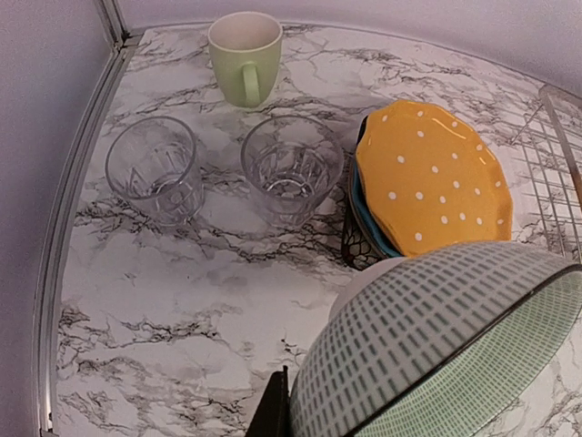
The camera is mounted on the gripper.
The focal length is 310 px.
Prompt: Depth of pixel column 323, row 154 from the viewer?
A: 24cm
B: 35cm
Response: B

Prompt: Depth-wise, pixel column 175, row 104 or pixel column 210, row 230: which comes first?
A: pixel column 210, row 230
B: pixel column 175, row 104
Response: A

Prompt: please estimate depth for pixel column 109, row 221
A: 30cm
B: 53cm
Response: A

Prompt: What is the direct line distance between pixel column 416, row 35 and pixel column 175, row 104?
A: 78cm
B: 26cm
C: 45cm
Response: C

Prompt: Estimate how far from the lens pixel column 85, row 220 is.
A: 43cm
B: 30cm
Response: B

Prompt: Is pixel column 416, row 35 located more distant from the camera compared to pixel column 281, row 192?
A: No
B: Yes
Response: B

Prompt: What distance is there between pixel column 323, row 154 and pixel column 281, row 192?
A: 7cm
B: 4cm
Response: A

